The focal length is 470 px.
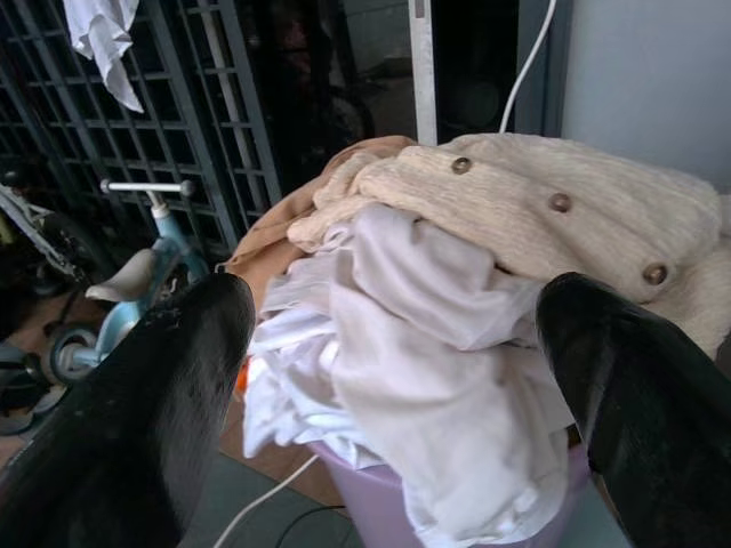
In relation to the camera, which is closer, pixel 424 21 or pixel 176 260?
pixel 424 21

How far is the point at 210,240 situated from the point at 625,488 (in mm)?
1576

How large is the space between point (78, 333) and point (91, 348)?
54 mm

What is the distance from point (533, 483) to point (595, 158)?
195 mm

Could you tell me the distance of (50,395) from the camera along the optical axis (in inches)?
49.95

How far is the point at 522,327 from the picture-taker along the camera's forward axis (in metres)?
0.251

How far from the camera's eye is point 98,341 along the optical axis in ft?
4.121

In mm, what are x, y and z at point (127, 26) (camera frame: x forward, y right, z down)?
(1137, -609, -609)

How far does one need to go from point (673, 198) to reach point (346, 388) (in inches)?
8.71

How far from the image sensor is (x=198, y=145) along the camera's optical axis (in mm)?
1289

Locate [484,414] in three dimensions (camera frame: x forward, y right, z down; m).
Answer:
(0.225, 0.054, 0.069)

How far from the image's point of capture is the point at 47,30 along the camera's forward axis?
1361 mm

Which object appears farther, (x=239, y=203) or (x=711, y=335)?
(x=239, y=203)

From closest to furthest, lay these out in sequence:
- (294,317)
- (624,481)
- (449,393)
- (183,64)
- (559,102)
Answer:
1. (624,481)
2. (449,393)
3. (294,317)
4. (559,102)
5. (183,64)

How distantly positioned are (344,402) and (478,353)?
0.082 m

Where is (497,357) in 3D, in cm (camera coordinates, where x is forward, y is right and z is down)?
(23.8, 6.3, 4.3)

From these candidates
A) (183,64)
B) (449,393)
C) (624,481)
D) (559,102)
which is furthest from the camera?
(183,64)

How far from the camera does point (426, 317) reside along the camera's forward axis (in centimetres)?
24.4

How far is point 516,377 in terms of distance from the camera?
24.3 cm

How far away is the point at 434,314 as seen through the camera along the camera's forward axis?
0.244 metres

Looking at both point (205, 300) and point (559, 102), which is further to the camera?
point (559, 102)

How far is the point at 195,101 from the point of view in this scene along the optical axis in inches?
48.38

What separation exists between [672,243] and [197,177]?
1.371m
